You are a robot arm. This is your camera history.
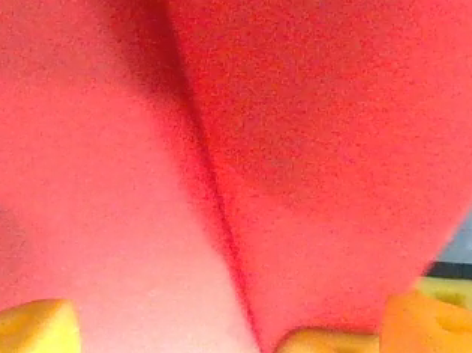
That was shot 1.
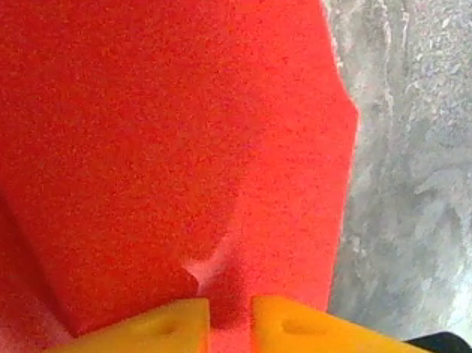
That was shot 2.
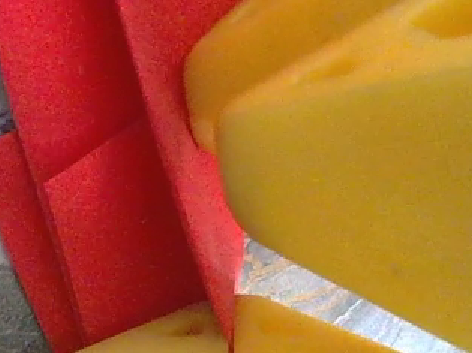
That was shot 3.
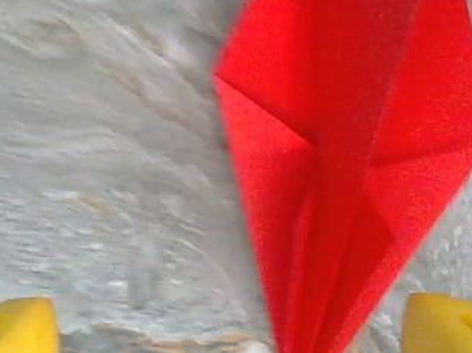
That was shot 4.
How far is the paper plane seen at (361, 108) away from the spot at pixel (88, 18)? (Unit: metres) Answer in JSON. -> {"answer_m": 0.116}
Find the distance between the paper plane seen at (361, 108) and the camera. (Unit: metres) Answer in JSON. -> {"answer_m": 0.218}
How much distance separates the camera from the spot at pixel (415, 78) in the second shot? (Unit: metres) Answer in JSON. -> {"answer_m": 0.149}
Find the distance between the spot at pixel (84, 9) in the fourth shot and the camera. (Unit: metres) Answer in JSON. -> {"answer_m": 0.235}
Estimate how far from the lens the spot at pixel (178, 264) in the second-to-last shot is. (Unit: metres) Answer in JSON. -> {"answer_m": 0.091}
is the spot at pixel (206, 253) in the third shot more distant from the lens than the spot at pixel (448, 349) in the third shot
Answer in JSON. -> {"answer": false}
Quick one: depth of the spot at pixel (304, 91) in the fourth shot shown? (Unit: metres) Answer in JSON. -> {"answer_m": 0.237}
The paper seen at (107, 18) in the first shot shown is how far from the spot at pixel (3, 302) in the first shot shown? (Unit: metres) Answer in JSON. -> {"answer_m": 0.051}
